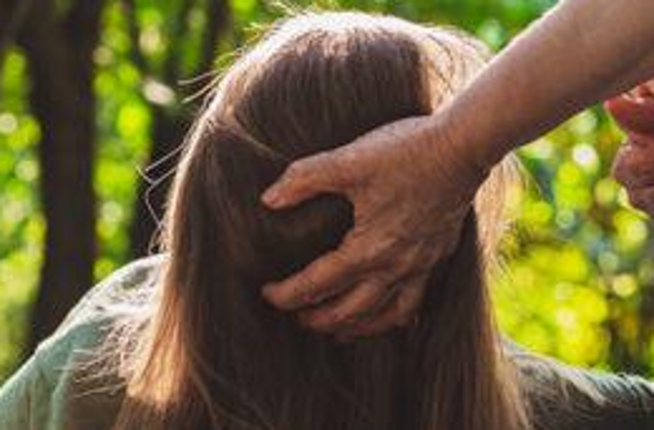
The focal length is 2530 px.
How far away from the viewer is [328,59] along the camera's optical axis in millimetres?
3824

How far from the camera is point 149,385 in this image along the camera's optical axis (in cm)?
382

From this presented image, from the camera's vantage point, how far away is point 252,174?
3761mm

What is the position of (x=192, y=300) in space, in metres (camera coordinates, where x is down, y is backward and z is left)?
(0.13, -3.78, 0.20)

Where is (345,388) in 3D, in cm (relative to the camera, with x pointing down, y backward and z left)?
(27, -386, -3)

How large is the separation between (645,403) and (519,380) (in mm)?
379

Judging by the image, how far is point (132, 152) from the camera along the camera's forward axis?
23.6 m

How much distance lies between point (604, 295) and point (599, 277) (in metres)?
0.30

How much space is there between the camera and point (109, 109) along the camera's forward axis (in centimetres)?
2291

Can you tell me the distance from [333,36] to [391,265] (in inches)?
15.8

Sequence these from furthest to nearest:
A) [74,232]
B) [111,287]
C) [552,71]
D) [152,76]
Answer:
[152,76] → [74,232] → [111,287] → [552,71]

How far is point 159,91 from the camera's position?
16638 millimetres

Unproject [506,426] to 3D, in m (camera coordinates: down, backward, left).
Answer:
(0.33, -3.97, -0.28)

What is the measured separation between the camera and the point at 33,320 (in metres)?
13.5

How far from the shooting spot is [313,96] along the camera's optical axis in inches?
149

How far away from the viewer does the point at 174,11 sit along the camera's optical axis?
1939 cm

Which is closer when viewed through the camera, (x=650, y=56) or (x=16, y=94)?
(x=650, y=56)

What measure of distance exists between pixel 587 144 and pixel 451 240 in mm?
22987

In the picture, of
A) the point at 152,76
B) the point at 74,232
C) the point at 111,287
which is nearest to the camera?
the point at 111,287

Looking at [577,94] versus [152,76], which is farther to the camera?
[152,76]

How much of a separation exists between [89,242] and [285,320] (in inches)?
387

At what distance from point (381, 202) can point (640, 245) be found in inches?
1320

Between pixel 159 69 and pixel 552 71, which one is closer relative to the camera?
pixel 552 71
